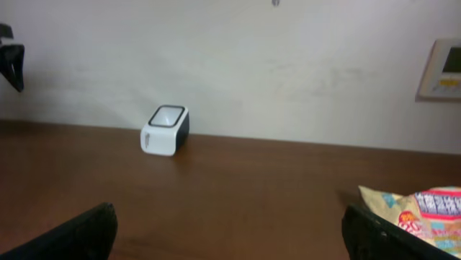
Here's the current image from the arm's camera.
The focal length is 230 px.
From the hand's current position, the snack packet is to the right.
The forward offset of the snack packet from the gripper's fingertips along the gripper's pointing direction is 0.175 m.
